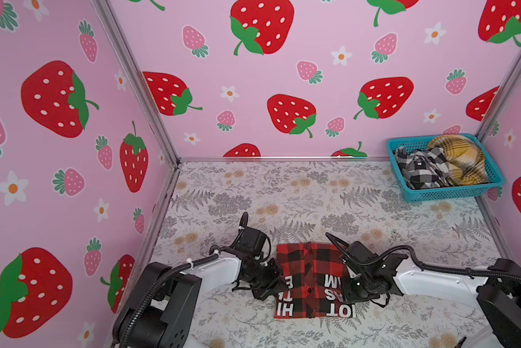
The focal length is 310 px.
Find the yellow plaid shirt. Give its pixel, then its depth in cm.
(465, 161), 108.4 cm
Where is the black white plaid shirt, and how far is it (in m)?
(427, 168), 1.074 m
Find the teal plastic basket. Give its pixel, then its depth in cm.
(495, 180), 106.3 cm
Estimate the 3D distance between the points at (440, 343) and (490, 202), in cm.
58.9
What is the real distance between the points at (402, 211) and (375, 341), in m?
0.445
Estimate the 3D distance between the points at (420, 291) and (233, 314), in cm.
52.3
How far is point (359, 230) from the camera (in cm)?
103.3
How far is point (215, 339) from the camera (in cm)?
81.9
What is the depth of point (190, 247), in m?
0.993
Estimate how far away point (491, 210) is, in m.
1.136
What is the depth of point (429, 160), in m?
1.113
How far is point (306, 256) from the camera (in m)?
0.919
